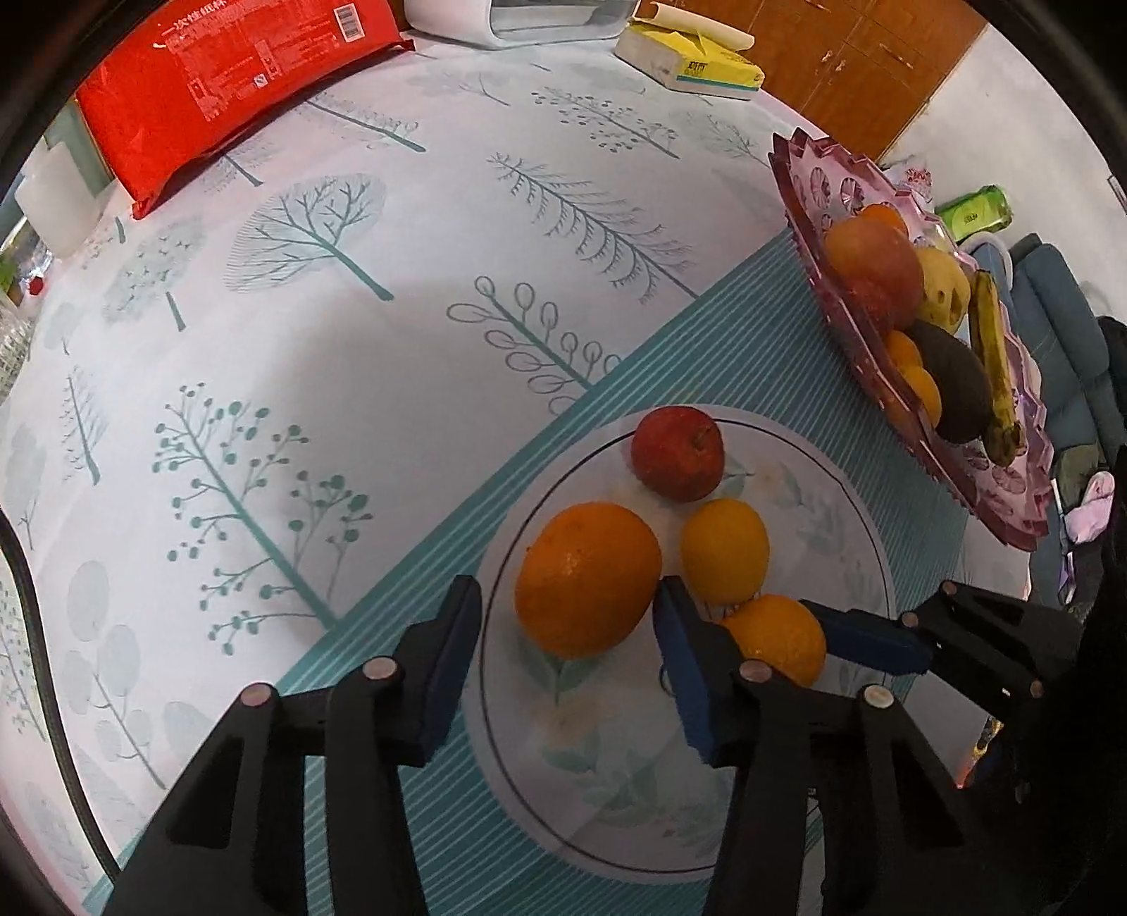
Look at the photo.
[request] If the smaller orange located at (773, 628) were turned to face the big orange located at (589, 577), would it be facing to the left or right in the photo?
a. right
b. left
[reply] b
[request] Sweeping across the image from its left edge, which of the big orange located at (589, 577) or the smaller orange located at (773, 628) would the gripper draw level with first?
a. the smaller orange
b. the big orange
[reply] b
